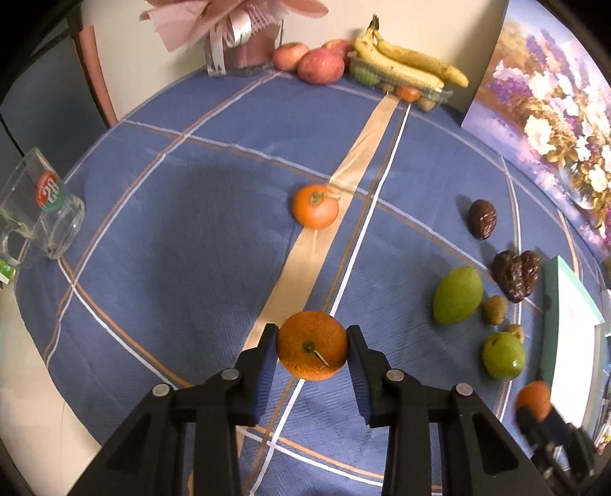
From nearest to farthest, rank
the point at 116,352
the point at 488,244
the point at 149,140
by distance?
1. the point at 116,352
2. the point at 488,244
3. the point at 149,140

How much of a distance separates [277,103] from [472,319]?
0.341 metres

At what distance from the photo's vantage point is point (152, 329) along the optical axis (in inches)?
5.64

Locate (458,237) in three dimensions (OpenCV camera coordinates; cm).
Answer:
(14.9, -3.1, 19.8)

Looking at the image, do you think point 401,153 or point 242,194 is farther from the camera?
point 401,153

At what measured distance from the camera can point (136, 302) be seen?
5.85 inches

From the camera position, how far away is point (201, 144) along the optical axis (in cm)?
21.9

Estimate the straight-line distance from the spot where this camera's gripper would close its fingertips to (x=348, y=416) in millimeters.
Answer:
71

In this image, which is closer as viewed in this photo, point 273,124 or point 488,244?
point 488,244

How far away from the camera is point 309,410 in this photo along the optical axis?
5.27 inches

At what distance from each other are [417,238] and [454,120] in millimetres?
326

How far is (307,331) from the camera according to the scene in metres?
0.106

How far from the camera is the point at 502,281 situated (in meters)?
0.173

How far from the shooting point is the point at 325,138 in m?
0.233

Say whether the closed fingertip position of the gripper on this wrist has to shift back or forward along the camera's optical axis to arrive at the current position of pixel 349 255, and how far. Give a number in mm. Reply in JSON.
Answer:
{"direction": "forward", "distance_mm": 49}

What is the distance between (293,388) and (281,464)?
59 mm

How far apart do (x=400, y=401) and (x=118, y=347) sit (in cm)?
19.5

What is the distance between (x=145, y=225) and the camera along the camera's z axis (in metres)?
0.175

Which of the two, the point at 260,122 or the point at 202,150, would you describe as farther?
the point at 260,122

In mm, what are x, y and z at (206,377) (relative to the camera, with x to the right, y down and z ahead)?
(-69, 73, 136)

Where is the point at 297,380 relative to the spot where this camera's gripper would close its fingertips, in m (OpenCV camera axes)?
(-0.007, 0.039, 0.011)

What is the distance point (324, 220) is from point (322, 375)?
4.30 inches

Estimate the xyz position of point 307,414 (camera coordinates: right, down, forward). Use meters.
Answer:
(-0.001, 0.096, 0.133)

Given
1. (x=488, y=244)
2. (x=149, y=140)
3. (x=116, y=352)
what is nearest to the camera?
(x=116, y=352)

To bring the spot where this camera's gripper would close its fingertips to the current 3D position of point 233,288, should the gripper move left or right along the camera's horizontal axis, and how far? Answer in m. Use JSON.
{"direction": "left", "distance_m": 0.053}

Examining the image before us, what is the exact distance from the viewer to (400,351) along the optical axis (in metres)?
0.154

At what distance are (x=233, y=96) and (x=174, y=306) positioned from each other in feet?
1.013
